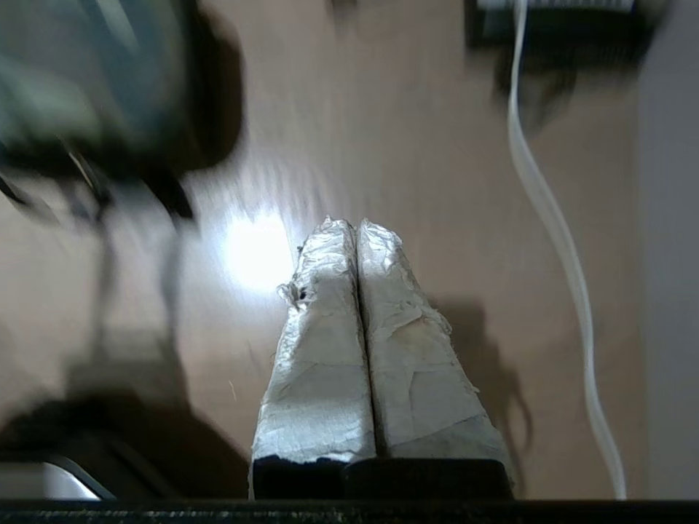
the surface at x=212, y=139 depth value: 23.5 inches
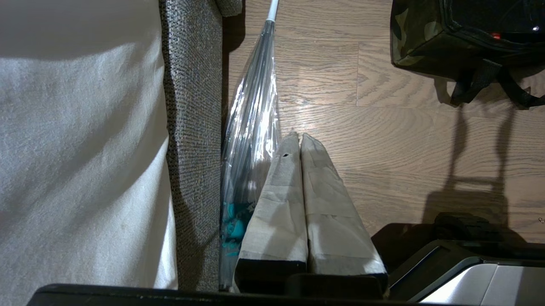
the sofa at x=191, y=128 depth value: 11.6 inches
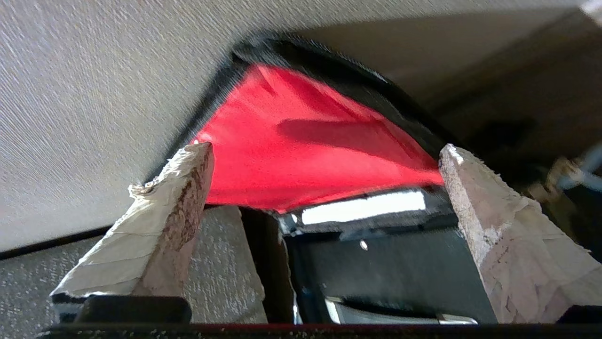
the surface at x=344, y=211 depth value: 11.1 inches
